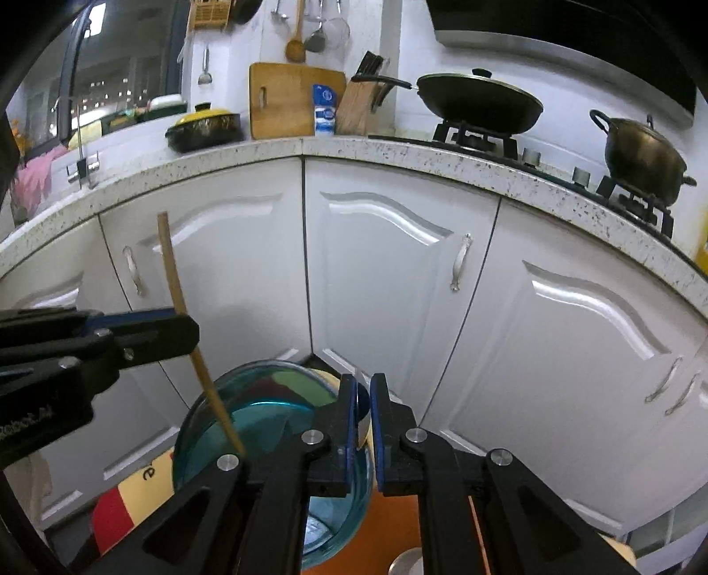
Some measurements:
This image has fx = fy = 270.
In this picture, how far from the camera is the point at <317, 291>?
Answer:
around 77.5 centimetres
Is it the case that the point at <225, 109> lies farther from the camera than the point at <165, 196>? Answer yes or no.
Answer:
yes
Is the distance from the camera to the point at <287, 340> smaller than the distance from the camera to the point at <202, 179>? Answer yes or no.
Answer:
no
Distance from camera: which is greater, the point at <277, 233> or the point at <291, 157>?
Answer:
the point at <277, 233>
